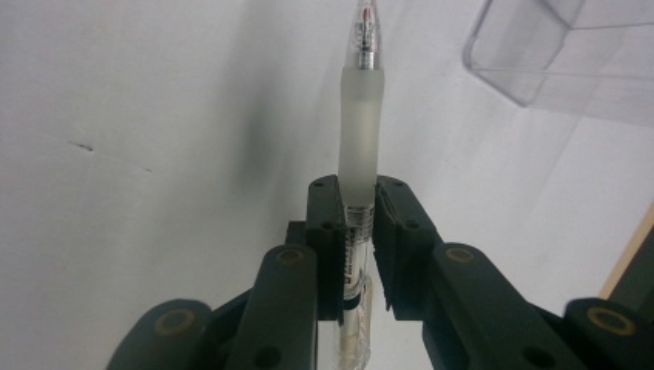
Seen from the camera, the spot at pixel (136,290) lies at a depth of 12.3 centimeters.
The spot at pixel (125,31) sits 9.7 centimeters from the camera.
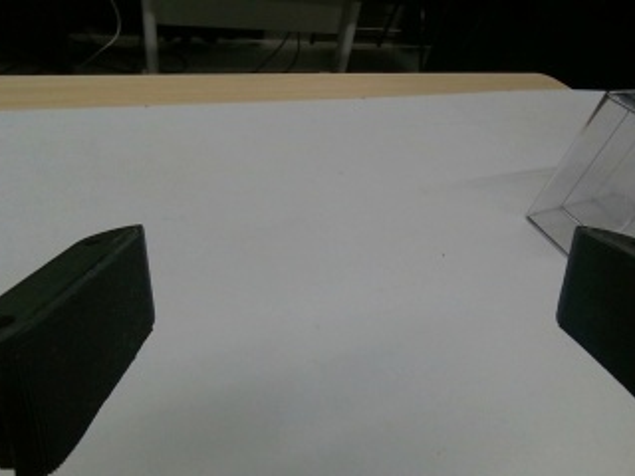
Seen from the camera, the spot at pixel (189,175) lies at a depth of 29.3 centimeters.
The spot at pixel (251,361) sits 20.3 centimeters from the camera.
